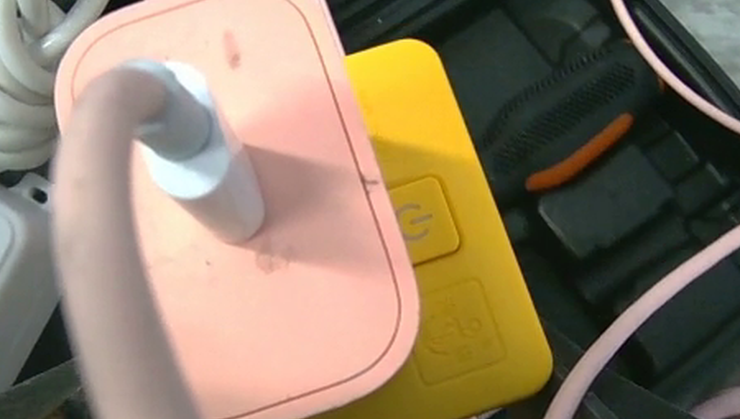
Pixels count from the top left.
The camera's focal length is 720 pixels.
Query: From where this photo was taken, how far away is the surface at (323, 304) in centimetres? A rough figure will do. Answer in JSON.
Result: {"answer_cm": 9}
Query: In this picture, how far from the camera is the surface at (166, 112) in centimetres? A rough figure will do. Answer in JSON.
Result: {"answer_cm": 6}
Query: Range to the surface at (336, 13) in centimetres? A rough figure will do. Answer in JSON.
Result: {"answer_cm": 24}
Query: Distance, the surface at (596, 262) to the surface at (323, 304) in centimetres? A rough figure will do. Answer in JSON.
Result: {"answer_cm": 15}
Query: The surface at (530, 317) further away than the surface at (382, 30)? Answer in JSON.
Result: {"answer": false}
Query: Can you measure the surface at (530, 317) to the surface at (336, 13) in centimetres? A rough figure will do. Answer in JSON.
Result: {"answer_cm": 16}
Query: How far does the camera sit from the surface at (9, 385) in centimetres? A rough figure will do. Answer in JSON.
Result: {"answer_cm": 22}
